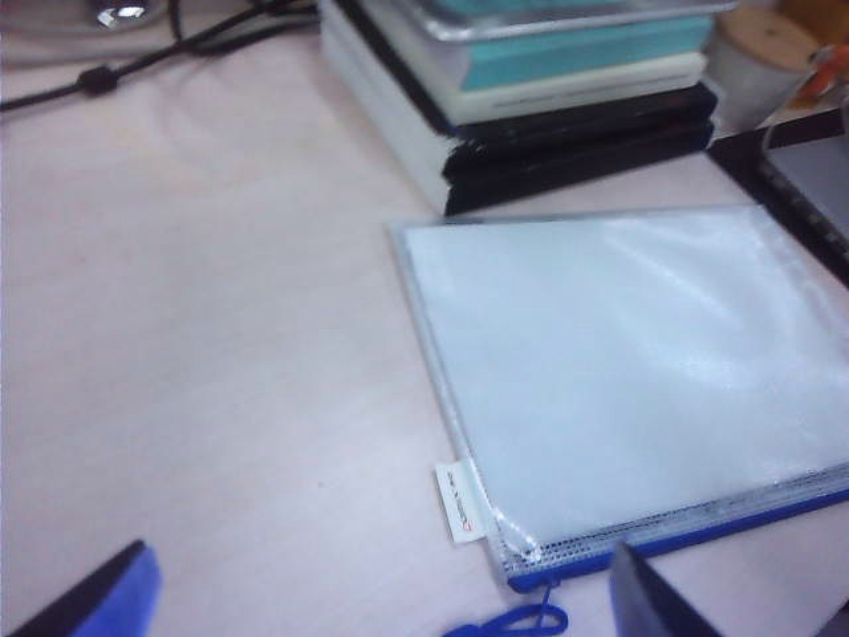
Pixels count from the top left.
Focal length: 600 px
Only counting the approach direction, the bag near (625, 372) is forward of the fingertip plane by 254 millimeters.
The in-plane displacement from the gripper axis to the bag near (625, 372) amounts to 127 millimeters to the right and 135 millimeters down.
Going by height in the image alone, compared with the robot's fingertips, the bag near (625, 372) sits higher.
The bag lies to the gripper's right.
